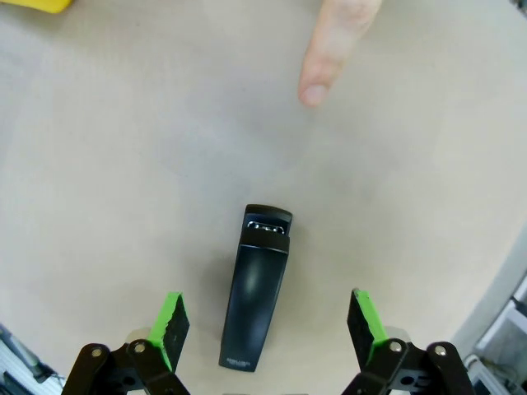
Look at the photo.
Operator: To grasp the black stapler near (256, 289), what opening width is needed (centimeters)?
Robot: 2.7cm.
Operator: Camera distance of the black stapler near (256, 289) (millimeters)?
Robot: 163mm.
